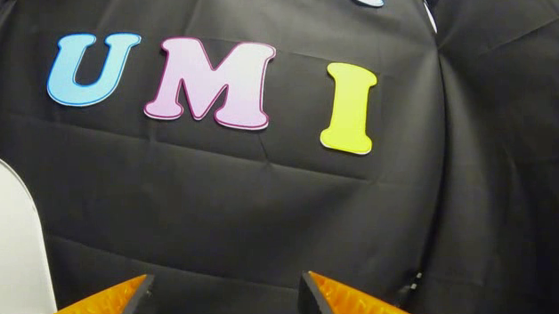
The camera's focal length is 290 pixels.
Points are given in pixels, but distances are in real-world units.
Input: Straight-line distance, the point at (138, 254) to the point at (109, 264)?
Output: It comes to 0.10 m.
Input: How far is the point at (408, 283) from me, looking through this camera?
Output: Approximately 0.82 m.
Input: What is the distance between the camera and the point at (138, 254)?
Output: It's roughly 0.67 m from the lens.
Input: Please report the distance between the lens and the point at (82, 242).
Output: It's about 0.65 m away.
Input: What depth would a depth sensor at the camera report for the point at (246, 165)?
Output: Depth: 0.78 m.
Input: The point at (58, 189): more than 1 m from the lens or not?
Output: no
Input: Report the point-to-point distance between the point at (246, 165) and the point at (408, 283).
Output: It's about 0.70 m.
